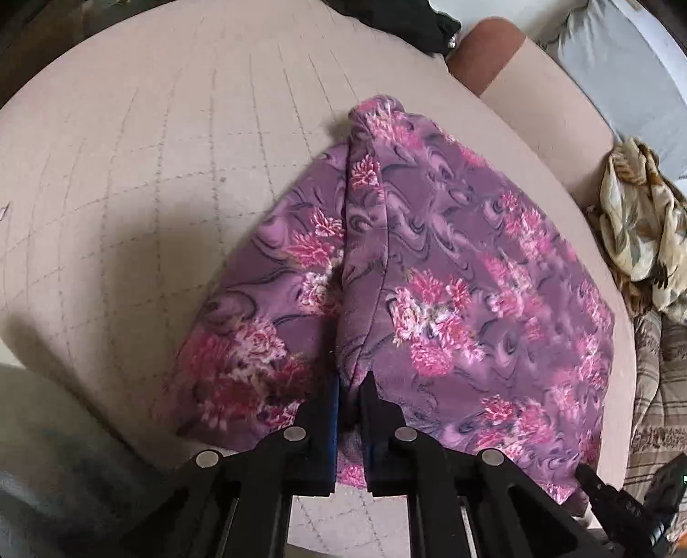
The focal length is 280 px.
Answer this for the image: the beige quilted cushion at pixel (x=167, y=181) closer to the camera than the spot at (x=487, y=166)? (yes/no)
Answer:
yes
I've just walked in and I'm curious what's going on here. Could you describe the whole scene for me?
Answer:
A purple cloth with pink flowers lies folded on a large, rounded beige surface with stitched lines, and a black gripper reaches towards its near edge. Around it are a beige and reddish-brown cushion, a pale grey cushion, a bunched-up patterned cloth and a bit of black fabric.
Which lies at a shorter distance from the camera: the spot at (x=360, y=219) or the spot at (x=343, y=386)?
Answer:
spot at (x=343, y=386)
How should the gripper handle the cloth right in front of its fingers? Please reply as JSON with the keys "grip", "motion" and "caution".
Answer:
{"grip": "pinch a fold of the fabric between the fingertips", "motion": "lift slowly and let the loose part hang freely", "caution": "avoid catching the padded surface underneath or tugging hard on the fabric"}
